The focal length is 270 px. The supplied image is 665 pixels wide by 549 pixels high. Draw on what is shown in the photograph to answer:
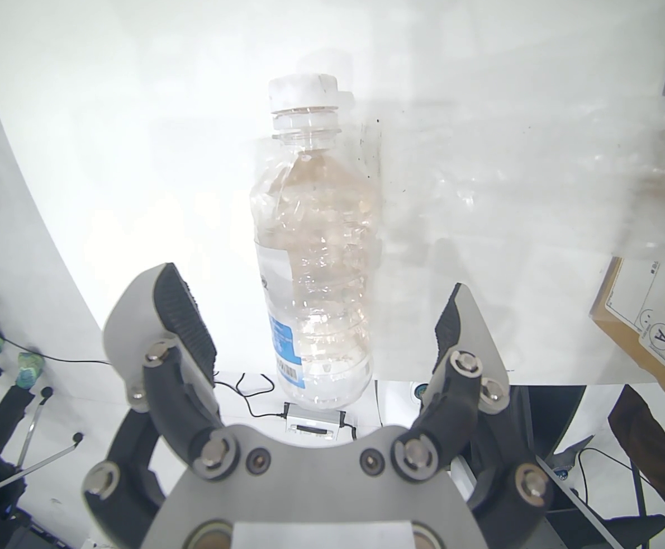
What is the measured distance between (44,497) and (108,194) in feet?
12.448

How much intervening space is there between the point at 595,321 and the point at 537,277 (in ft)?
0.209

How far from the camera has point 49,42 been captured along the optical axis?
125 millimetres

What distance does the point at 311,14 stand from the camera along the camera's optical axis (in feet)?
0.396

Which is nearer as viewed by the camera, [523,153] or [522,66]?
[522,66]

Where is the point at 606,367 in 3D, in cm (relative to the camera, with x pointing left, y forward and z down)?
(-23.2, 22.0, 7.9)

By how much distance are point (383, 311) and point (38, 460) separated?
3.018m

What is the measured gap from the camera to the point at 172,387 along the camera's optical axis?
7.1cm

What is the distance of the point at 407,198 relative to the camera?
163 mm

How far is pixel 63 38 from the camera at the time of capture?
0.125 metres

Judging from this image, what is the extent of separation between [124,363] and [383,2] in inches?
7.22

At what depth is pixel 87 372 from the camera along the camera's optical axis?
4.008 feet

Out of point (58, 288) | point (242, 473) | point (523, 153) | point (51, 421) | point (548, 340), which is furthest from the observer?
point (51, 421)

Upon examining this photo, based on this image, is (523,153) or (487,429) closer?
(487,429)

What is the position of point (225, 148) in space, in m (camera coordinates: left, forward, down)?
(0.064, 0.154, -0.075)

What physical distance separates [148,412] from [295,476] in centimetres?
4.8

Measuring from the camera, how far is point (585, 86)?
12.8cm

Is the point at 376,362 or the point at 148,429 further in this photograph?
the point at 376,362

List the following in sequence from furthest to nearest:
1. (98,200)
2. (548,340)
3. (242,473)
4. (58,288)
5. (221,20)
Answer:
(58,288) > (548,340) > (98,200) > (221,20) > (242,473)

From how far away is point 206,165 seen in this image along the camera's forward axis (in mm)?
160

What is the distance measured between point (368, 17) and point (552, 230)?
160 mm

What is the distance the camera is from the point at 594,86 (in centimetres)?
12.7

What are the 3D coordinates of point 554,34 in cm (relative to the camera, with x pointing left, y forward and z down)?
(-10.7, 11.8, -11.5)
